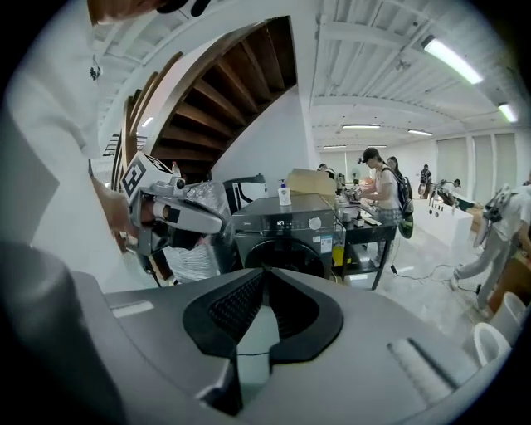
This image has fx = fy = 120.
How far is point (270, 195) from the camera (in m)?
2.191
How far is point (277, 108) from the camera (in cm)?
173.7
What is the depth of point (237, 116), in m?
1.572
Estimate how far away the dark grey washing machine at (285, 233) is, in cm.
71.8
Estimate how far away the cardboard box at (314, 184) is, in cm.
141.3
